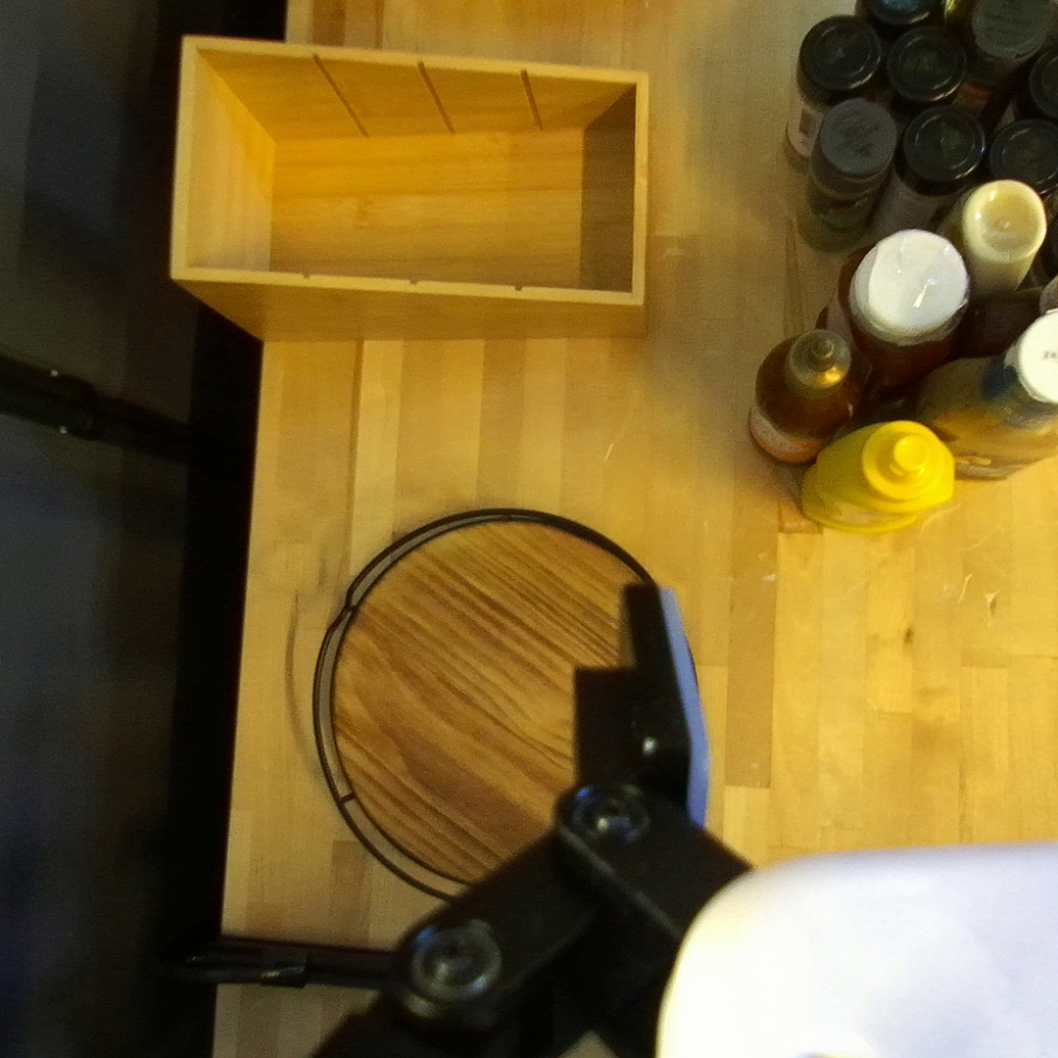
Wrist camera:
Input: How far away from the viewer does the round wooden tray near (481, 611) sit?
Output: approximately 65.4 centimetres
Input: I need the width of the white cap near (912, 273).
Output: approximately 5.4 centimetres
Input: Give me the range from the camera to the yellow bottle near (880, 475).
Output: approximately 51.6 centimetres
